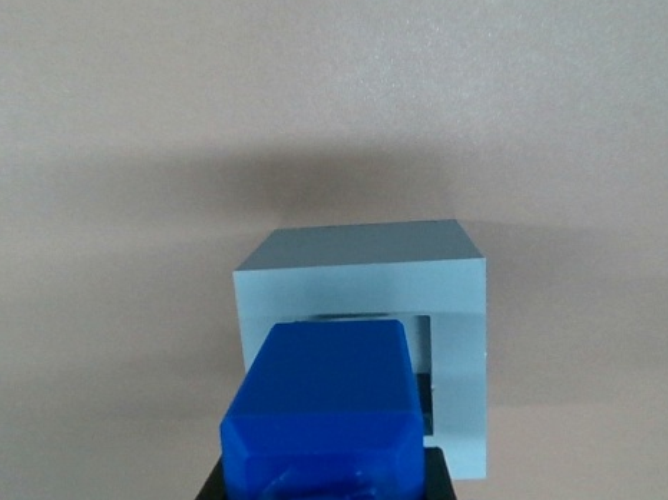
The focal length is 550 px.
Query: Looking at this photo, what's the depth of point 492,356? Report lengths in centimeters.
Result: about 28.1 cm
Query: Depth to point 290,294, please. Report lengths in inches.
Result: about 7.9 in
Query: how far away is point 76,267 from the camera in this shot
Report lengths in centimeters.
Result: about 28.8 cm
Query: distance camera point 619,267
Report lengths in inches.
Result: about 10.5 in
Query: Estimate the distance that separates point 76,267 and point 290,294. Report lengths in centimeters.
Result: about 14.5 cm
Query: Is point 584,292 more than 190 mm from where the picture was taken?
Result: yes
